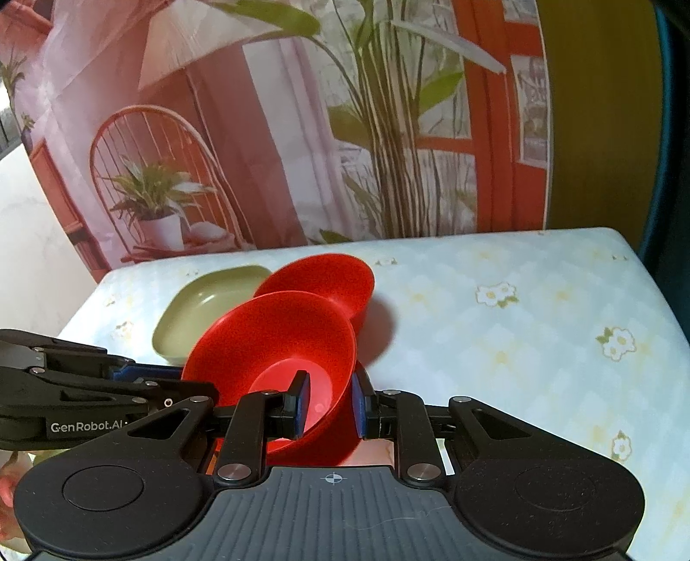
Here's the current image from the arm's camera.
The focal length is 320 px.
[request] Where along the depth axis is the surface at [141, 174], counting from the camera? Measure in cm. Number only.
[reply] 54.3
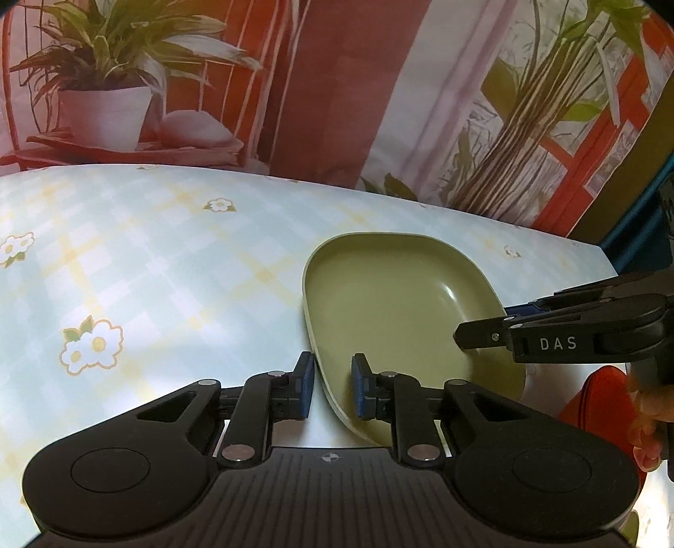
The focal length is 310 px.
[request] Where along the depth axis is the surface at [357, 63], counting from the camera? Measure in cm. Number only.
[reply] 26.3
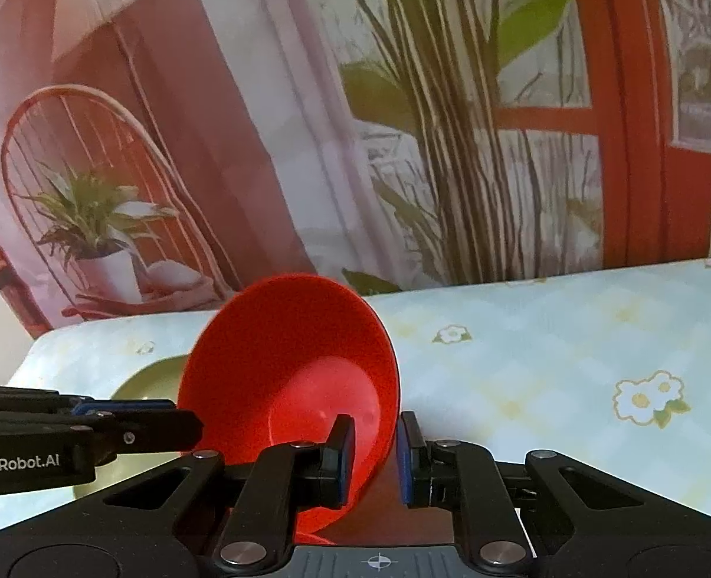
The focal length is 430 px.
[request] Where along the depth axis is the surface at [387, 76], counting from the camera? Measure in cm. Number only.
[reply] 31.4
